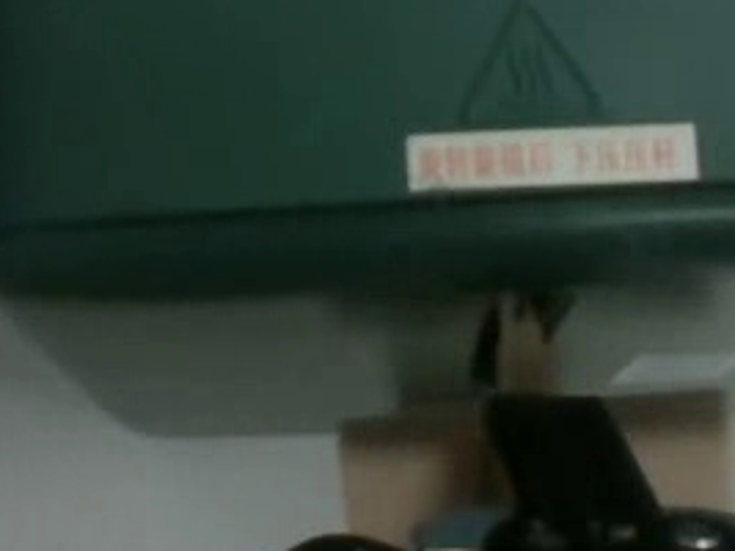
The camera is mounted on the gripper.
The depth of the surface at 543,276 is 18.3 cm.
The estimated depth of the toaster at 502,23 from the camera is 17.9 cm.
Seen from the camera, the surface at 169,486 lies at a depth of 32.8 cm.
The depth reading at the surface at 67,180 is 17.7 cm.
